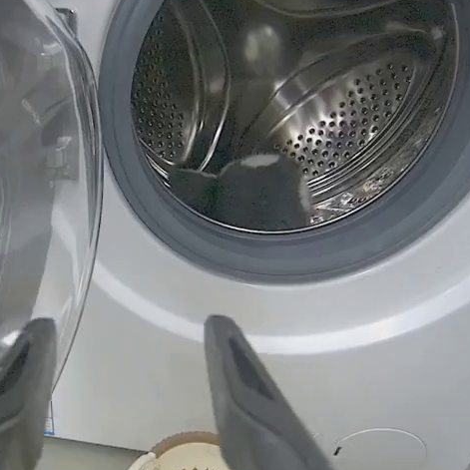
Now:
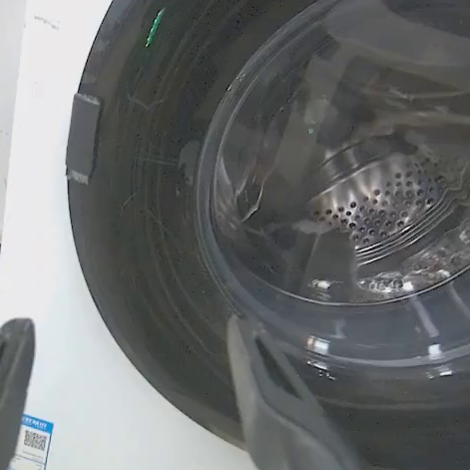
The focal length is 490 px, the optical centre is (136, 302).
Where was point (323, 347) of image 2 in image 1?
[272, 270]
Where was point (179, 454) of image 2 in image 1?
[166, 389]
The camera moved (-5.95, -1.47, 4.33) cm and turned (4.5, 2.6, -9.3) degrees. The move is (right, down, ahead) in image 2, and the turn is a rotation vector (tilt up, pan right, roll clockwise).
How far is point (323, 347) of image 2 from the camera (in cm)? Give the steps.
Same point in image 1: (272, 270)
Lens distortion: small
Without the rotation = (272, 270) rotated by (-4.5, -2.6, 9.3) degrees = (249, 329)
Shift in x = 249 - 323 = -74 px
Pixels from centre = 249 - 136 = 113 px
Depth = (focal length * move right - pixels from centre * move ahead) / shift = (490 * (-5.95) - 113 * 4.33) / (-74) = (-2915.5 - 489.29) / (-74) = -3404.79 / (-74) = 46.0 cm
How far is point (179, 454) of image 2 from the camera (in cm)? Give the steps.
Same point in image 1: (166, 389)
Lens distortion: small
Without the rotation = (166, 389) rotated by (-4.5, -2.6, 9.3) degrees = (126, 431)
Shift in x = 126 - 179 = -53 px
Pixels from centre = 126 - 136 = -10 px
Depth = (focal length * move right - pixels from centre * move ahead) / shift = (490 * (-5.95) - (-10) * 4.33) / (-53) = (-2915.5 - (-43.3)) / (-53) = -2872.2 / (-53) = 54.2 cm
